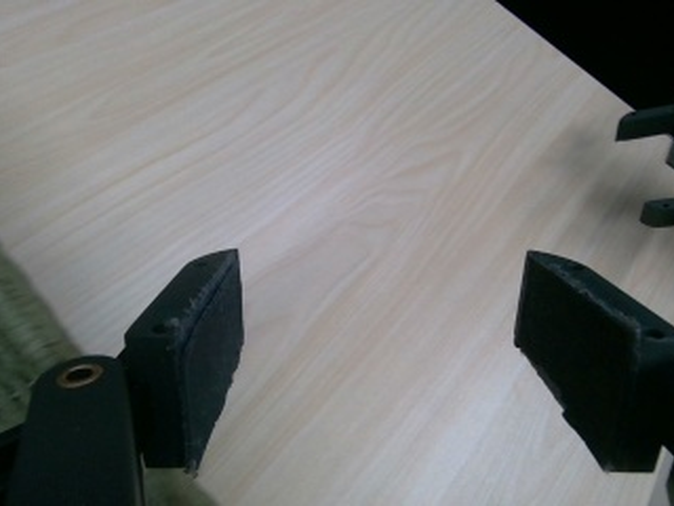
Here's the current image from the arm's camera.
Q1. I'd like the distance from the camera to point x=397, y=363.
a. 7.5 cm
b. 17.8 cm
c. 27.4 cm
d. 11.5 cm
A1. c

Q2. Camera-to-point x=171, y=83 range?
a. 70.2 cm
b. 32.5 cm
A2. b

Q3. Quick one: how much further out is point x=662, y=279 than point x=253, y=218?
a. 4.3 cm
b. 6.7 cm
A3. b

